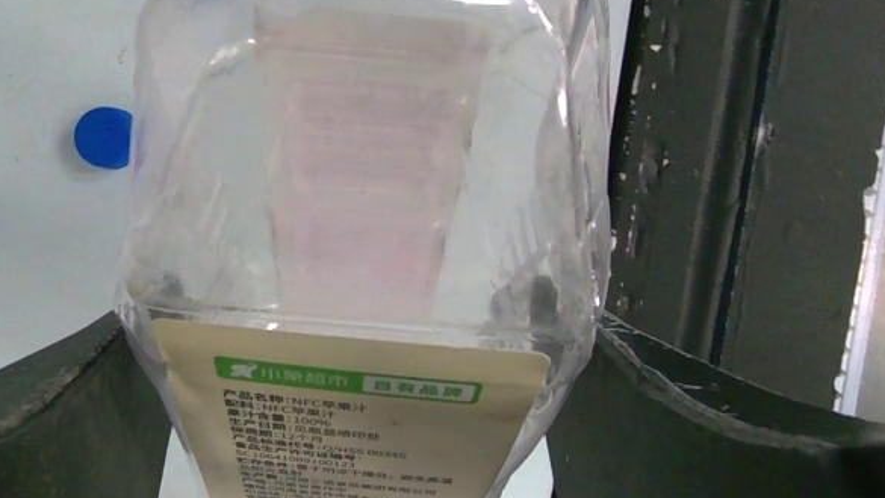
The blue cap at pixel column 103, row 127: how wide, in mm?
about 28 mm
